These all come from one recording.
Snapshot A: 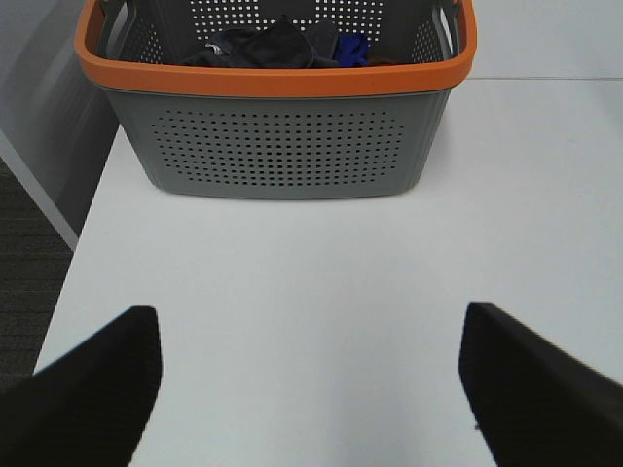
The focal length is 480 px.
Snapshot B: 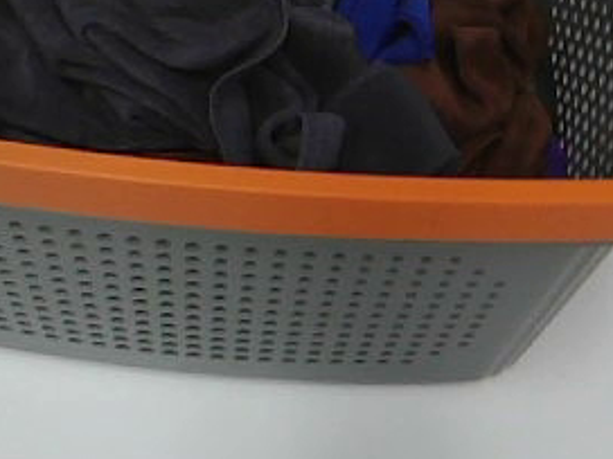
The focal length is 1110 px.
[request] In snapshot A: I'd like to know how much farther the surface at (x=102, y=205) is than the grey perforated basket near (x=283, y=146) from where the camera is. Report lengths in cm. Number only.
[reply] 8.2
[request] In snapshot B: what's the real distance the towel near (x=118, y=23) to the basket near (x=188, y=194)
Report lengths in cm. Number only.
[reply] 16.6
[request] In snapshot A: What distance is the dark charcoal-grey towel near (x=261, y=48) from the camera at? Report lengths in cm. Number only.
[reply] 54.8
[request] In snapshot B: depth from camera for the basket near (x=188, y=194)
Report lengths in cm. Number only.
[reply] 33.9
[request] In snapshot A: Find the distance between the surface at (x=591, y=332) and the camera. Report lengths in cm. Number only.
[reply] 47.2
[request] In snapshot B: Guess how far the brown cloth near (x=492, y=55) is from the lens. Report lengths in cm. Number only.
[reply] 51.7
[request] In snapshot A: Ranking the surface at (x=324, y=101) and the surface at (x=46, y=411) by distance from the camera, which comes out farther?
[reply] surface at (x=324, y=101)
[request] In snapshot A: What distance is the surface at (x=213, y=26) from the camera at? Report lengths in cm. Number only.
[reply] 65.7
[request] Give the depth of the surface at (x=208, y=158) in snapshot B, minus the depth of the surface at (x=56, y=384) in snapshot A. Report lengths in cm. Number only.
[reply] 41.3
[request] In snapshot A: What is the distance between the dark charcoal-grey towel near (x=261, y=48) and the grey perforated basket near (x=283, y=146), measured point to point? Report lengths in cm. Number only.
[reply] 14.1
